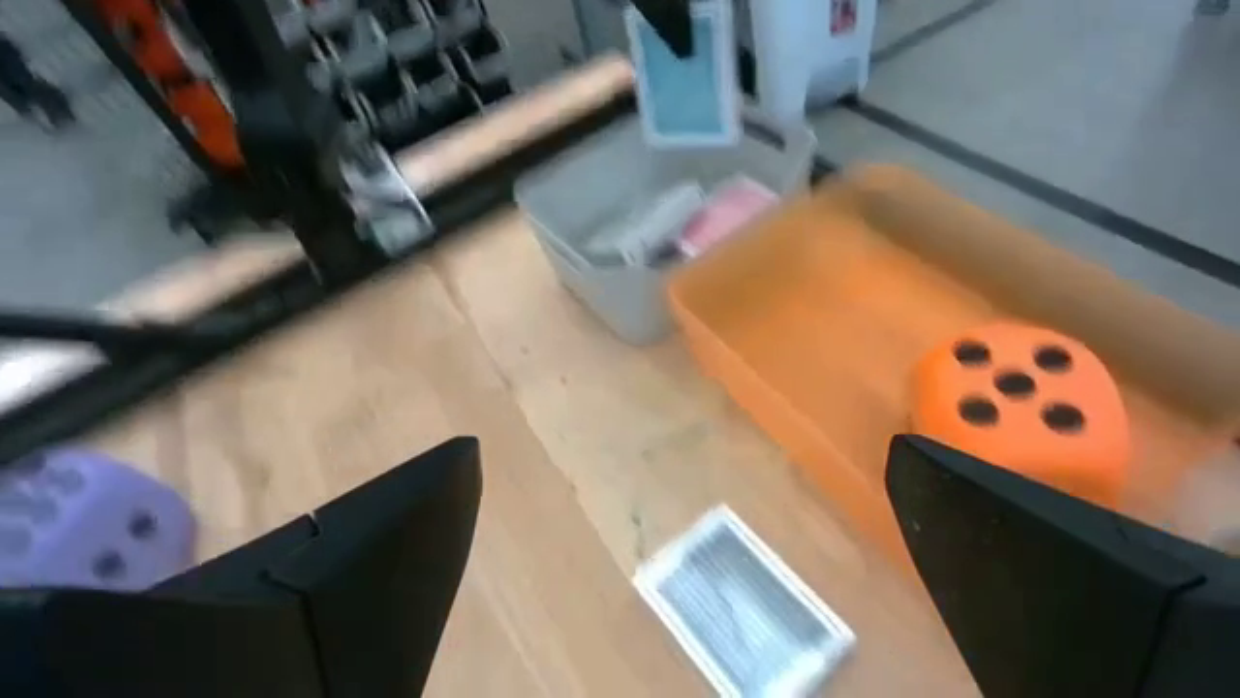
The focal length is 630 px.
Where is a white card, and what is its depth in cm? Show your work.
Pixel: (746, 586)
Opposite edges: (694, 663), (788, 568)
Apparent size = √((788 - 694)² + (663 - 568)²) = 134 px
True size ≈ 6.5 cm
Distance from the camera = focal length · true size / apparent size = 630 · 6.5 / 134 = 30.6 cm
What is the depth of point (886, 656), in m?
0.296
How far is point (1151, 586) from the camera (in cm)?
5.9
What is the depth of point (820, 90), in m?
2.039
